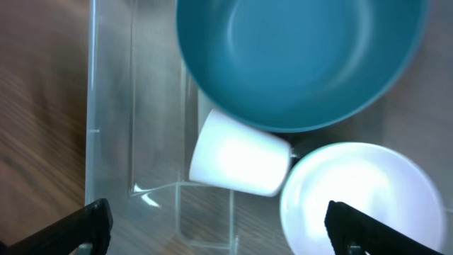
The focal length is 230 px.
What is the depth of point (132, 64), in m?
0.30
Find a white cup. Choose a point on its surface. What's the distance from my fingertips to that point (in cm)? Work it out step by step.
Where the fingertips would meet: pixel (223, 211), depth: about 9.5 cm
White cup: pixel (241, 158), depth: about 20.4 cm
Forward = object depth - fingertip depth = 20.4 - 9.5 = 10.9 cm
Right of the fingertips: about 1.6 cm
Down from the fingertips: about -0.7 cm
Distance = sqrt(forward^2 + right^2 + down^2) = sqrt(10.9^2 + 1.6^2 + (-0.7)^2) = 11.0 cm
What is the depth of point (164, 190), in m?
0.29
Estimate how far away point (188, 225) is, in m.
0.28
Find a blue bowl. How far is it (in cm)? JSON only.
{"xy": [294, 60], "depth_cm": 23.9}
